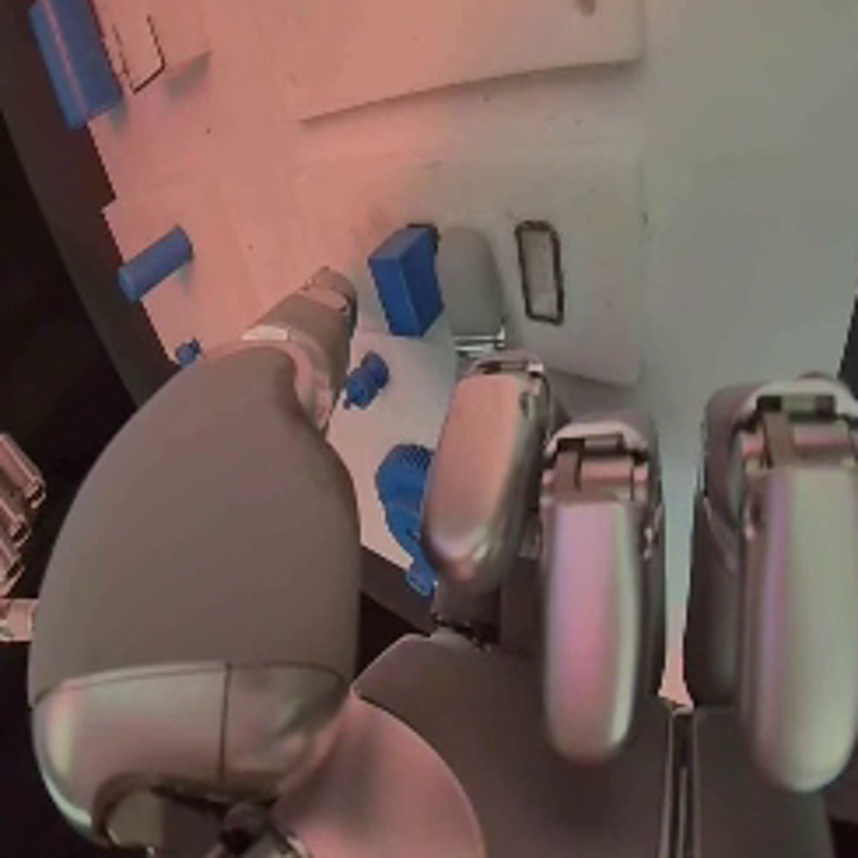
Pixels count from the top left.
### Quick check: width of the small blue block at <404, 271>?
2 cm

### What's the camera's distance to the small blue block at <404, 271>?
13 cm

